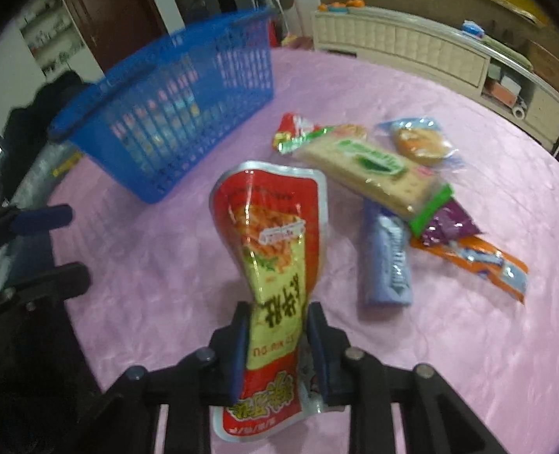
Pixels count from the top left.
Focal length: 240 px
How far back from the lens is the orange packet at pixel (480, 262)? Give it in cm. Number only.
Answer: 11.6
Of point (269, 318) and the pale blue packet at pixel (387, 264), which one is farther from the camera?
Answer: pale blue packet at pixel (387, 264)
The green label at pixel (375, 170) is how far from the camera? Give it in cm. Number only.
Answer: 14.5
Estimate the camera's range to point (465, 367). Give it in cm. Number only.
Answer: 9.6
Tell me how far into the scene the purple wrapper at pixel (449, 223) sits, measured from the camera. Give it in cm. Number only.
Answer: 12.8
Could you estimate how far point (428, 319) is from the camera? Give it in cm. Number only.
Answer: 12.0
